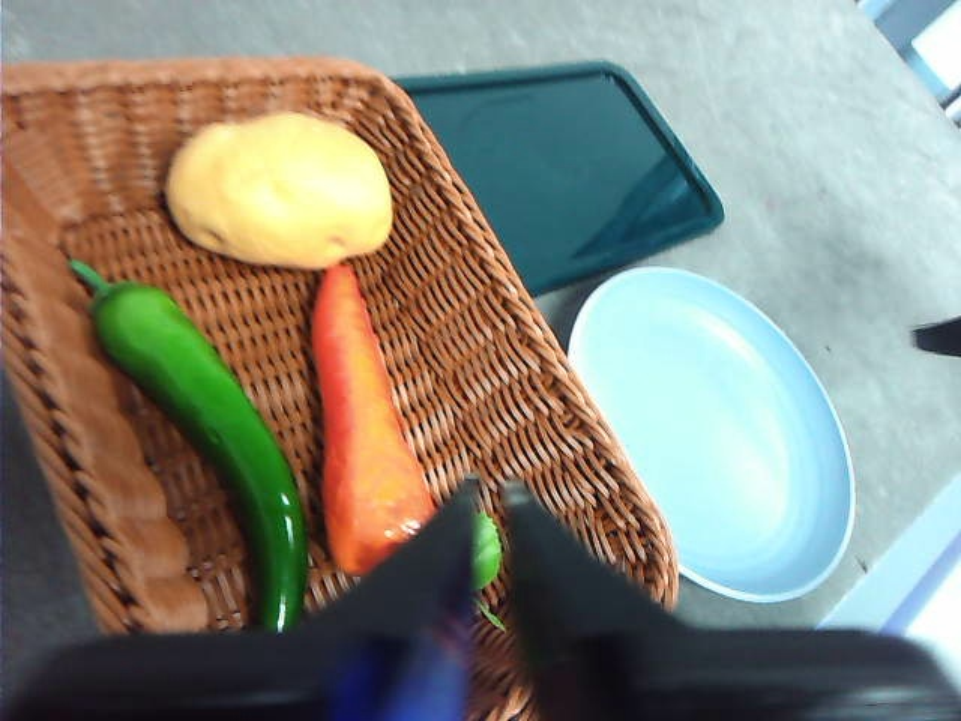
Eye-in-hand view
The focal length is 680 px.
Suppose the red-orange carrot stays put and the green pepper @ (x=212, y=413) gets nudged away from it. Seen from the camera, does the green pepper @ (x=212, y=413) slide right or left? left
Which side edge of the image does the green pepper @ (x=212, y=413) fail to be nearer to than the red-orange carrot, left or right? right
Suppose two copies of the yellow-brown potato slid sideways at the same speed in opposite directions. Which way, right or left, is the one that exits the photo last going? right
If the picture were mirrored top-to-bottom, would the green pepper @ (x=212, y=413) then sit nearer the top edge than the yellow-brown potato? yes
